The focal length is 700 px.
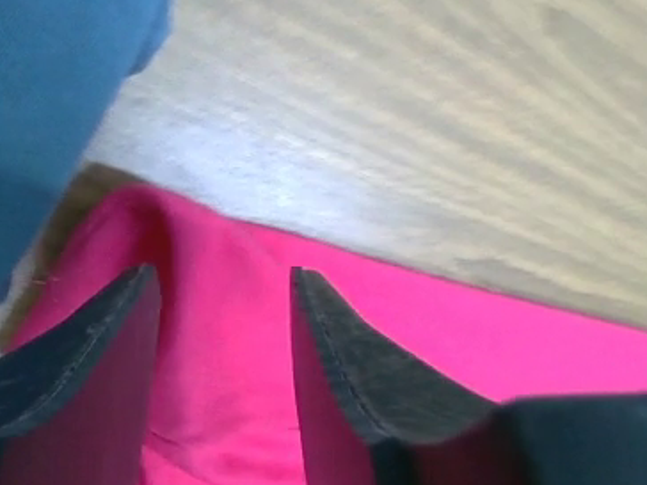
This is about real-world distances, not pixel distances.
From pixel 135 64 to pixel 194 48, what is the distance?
4.8 centimetres

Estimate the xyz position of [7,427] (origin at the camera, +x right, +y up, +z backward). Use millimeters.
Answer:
(-31, -18, -66)

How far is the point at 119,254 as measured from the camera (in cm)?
17.1

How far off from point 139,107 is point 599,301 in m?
0.220

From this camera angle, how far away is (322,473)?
9.1cm

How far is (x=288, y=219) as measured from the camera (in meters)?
0.210

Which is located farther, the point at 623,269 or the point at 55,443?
the point at 623,269

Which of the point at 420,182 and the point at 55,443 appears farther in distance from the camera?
the point at 420,182

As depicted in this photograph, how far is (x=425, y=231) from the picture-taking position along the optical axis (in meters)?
0.242

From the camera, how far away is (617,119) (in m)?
0.287

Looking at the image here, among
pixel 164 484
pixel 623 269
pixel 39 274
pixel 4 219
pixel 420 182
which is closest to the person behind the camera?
pixel 4 219

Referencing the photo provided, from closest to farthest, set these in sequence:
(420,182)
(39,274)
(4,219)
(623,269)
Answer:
(4,219) < (39,274) < (420,182) < (623,269)

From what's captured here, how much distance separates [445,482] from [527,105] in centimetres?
22.8

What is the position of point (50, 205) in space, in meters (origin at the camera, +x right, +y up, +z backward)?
(-0.053, 0.007, -0.130)

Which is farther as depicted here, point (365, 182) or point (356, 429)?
point (365, 182)

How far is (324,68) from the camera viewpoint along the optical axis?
204mm

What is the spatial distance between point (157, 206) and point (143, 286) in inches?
1.84

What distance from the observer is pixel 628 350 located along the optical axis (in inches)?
12.61

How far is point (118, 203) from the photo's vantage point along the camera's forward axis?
17.0 cm

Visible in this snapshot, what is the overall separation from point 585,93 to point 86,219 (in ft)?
0.641

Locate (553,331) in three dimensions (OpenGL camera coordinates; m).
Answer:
(0.089, -0.034, -0.283)

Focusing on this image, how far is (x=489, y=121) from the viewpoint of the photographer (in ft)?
0.810

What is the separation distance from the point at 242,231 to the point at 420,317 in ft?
0.267
